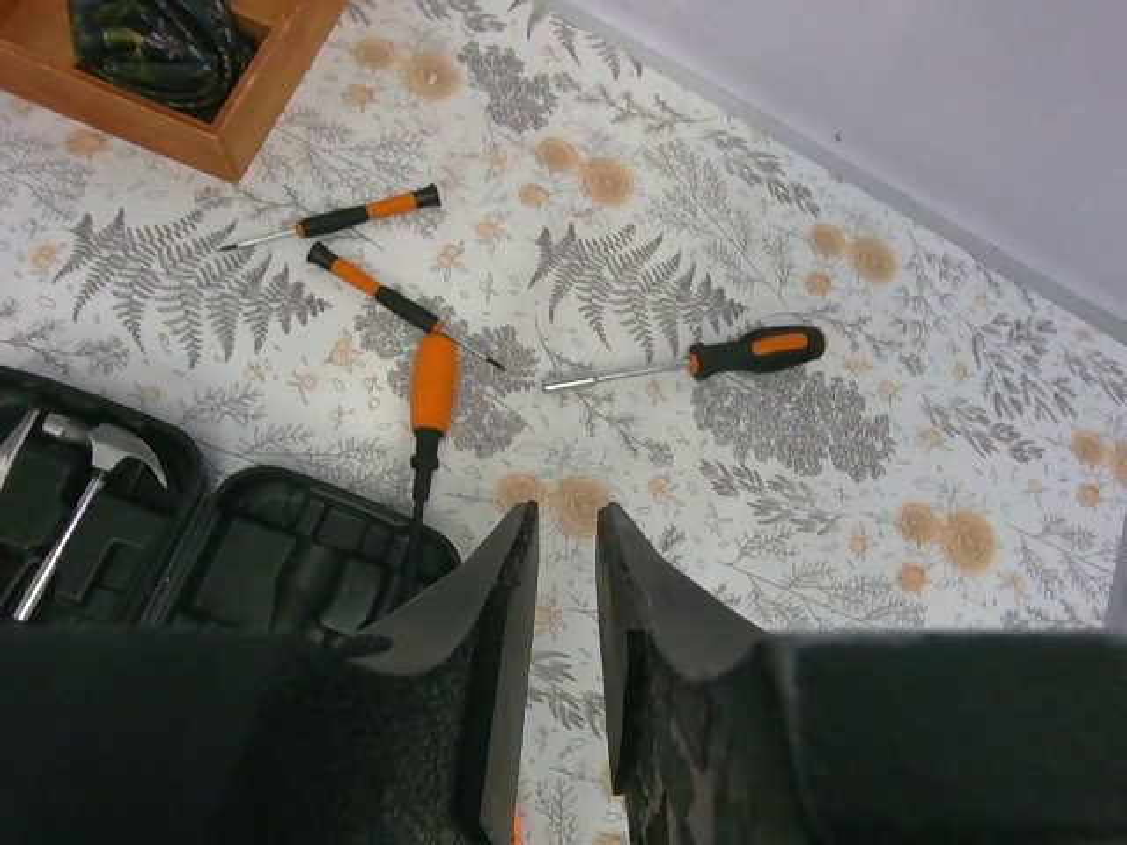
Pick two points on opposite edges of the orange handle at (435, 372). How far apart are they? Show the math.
Physical span ≈ 6.0 cm
Opposite edges: (430, 428), (439, 335)
Apparent span = √((439 - 430)² + (428 - 335)²) = 93 px
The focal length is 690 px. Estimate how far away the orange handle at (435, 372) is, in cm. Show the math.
Distance from the camera = focal length · physical span / apparent span = 690 · 6.0 / 93 = 44.5 cm
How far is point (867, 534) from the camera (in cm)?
47.3
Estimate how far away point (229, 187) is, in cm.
44.2
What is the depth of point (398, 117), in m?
0.479
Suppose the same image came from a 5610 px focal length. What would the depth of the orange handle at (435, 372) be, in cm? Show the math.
Distance from the camera = focal length · physical span / apparent span = 5610 · 6.0 / 93 = 361.9 cm
